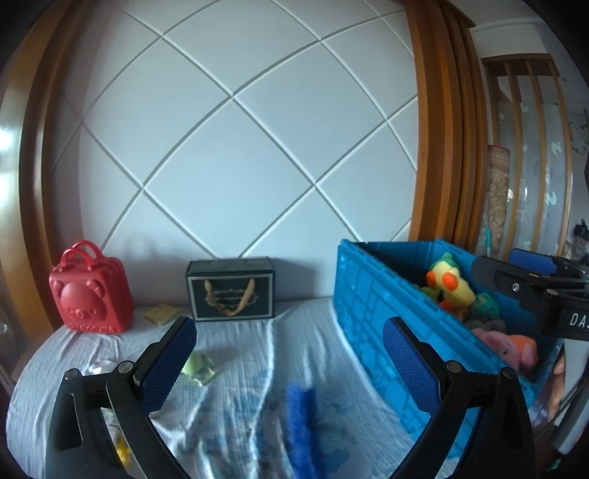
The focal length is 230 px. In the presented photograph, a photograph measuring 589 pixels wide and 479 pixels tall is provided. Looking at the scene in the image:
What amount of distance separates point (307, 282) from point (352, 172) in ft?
1.52

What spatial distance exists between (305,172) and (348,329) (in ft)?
1.72

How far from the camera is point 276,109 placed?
0.65 m

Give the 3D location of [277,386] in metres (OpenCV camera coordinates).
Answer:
(-0.031, 0.328, 0.482)

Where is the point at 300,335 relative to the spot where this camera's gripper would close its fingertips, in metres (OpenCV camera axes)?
(0.032, 0.228, 0.548)

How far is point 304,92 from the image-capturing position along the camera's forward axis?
0.65m

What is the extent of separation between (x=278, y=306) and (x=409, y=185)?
29.80 inches

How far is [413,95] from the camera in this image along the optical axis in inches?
28.75

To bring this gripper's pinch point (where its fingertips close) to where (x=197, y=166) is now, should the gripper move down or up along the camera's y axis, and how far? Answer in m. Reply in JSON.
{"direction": "up", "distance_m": 0.310}

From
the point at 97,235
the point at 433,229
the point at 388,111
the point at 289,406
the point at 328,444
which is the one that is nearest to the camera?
the point at 328,444

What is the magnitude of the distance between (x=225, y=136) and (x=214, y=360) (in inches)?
26.66

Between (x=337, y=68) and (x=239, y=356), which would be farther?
(x=337, y=68)

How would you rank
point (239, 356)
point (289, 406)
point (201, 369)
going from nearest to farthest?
1. point (289, 406)
2. point (201, 369)
3. point (239, 356)

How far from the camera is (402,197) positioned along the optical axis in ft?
2.89

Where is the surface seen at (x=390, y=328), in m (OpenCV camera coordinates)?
(0.052, 0.040, 0.105)

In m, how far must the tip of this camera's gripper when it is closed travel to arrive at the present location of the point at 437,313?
0.27

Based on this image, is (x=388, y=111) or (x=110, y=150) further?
(x=388, y=111)

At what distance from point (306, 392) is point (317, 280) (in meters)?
0.51

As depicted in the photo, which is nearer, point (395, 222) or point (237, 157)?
point (237, 157)

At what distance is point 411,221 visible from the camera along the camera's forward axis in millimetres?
860

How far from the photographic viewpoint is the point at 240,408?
1.349ft

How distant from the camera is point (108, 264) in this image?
0.52 m

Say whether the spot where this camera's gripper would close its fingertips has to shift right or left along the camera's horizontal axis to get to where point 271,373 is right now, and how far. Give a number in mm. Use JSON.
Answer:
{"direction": "left", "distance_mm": 46}

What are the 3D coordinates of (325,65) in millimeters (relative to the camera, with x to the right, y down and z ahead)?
(133, -689, 625)

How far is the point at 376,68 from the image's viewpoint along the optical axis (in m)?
0.66

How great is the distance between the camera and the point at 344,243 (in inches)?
23.28

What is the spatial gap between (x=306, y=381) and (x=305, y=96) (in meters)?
0.88
